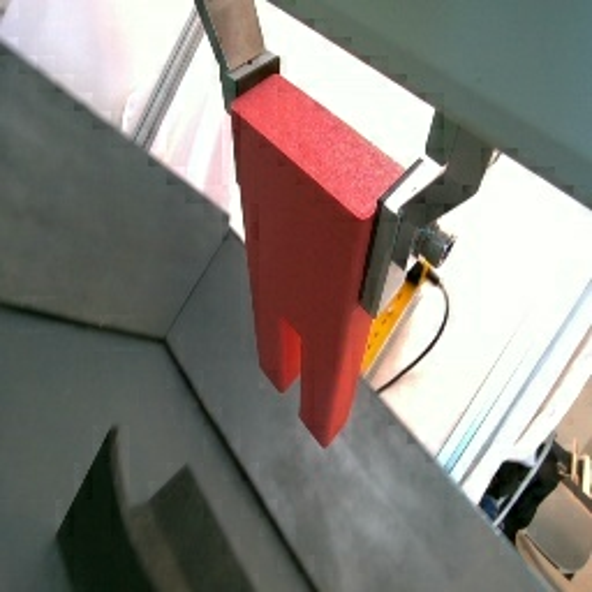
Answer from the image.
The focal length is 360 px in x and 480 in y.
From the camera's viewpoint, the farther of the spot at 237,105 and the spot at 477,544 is the spot at 477,544.
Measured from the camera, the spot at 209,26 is 12.0cm away.
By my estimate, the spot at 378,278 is 11.4cm from the camera.
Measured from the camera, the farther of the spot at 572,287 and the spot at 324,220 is the spot at 572,287.
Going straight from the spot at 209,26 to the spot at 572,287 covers 57.2cm.
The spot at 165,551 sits 29.1cm from the camera.
